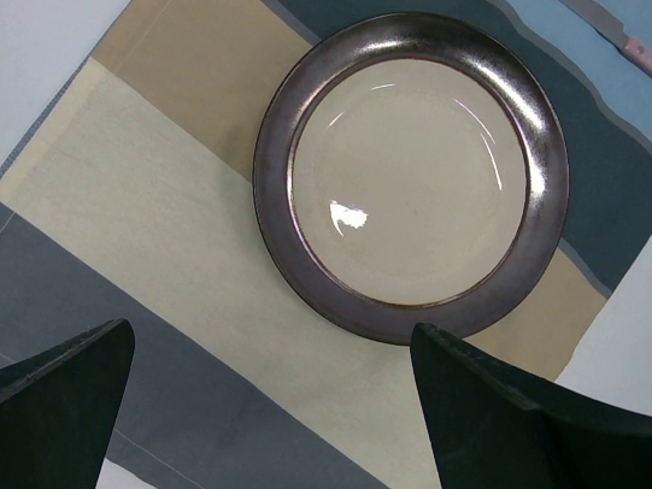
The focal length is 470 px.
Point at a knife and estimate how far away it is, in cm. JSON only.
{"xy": [595, 16], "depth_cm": 35.5}
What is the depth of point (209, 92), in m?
0.315
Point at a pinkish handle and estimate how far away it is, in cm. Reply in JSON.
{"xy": [638, 52], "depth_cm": 36.1}
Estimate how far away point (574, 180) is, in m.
0.352
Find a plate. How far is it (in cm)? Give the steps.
Location: (412, 178)
Opposite edges: (255, 199), (565, 155)
Size in pixels = sqrt((565 - 255)**2 + (199 - 155)**2) = 313 px
Actual size ~ 22.1 cm
Distance = focal length * actual size / size in pixels = 470 * 22.1 / 313 = 33.2 cm
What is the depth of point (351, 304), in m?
0.316
